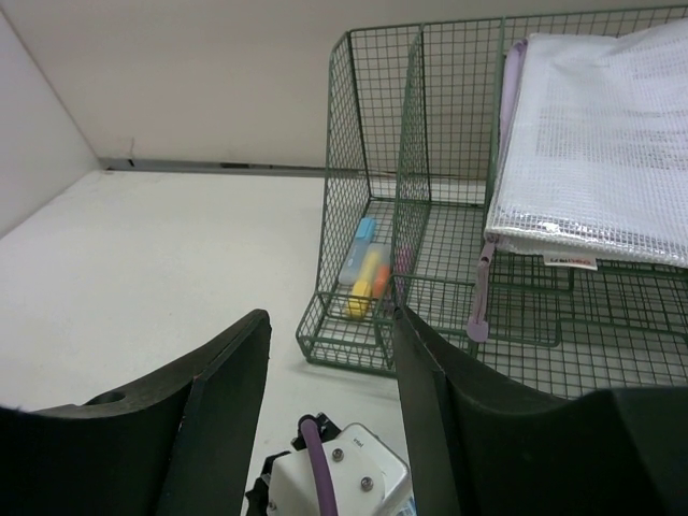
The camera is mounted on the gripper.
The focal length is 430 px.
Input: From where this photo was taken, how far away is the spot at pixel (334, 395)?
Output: Maybe 42.8 centimeters.
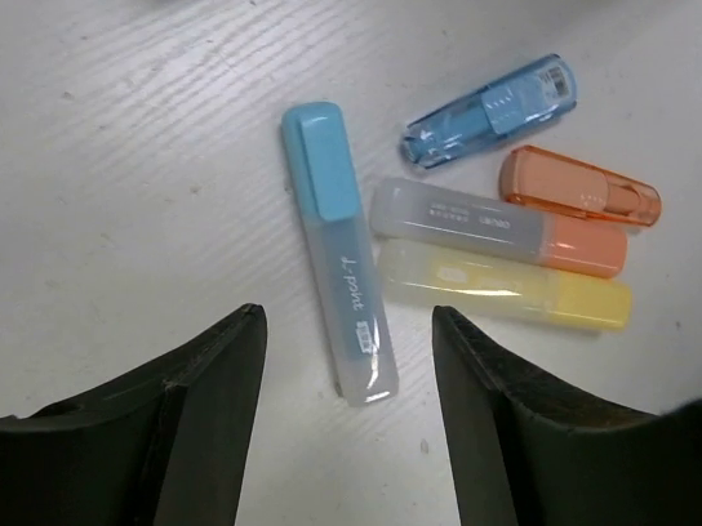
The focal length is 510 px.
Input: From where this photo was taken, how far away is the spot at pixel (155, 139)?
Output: Maybe 18.5 centimeters.
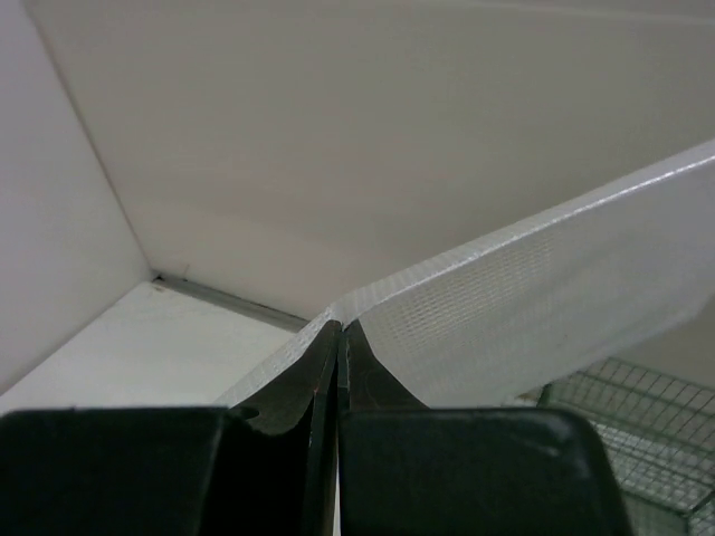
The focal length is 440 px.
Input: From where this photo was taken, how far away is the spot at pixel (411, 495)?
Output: Maybe 3.0 centimeters.
